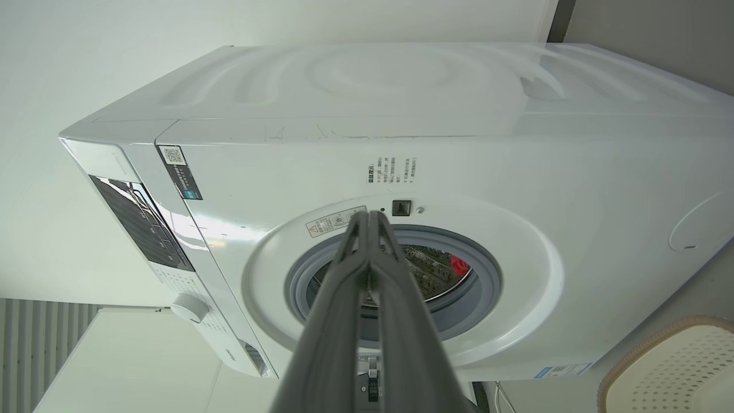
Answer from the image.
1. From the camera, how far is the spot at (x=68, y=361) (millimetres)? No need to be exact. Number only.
1226
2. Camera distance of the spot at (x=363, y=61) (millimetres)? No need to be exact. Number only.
497
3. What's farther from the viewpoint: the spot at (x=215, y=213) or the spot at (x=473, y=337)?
spot at (x=473, y=337)
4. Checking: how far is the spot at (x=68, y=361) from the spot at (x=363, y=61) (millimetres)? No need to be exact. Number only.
1840
